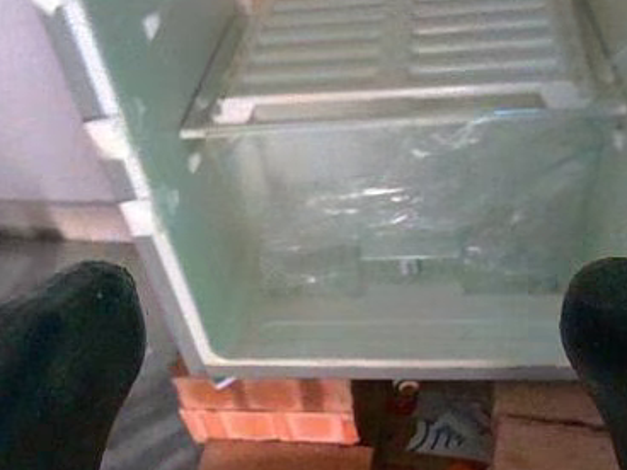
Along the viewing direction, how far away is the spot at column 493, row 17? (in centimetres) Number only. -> 64.4
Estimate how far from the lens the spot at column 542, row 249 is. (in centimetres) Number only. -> 69.1
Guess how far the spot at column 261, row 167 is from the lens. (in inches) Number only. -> 27.4
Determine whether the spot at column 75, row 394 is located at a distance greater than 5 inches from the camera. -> no
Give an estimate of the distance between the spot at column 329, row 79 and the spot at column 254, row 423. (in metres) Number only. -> 0.426
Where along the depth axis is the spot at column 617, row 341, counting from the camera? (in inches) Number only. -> 3.4
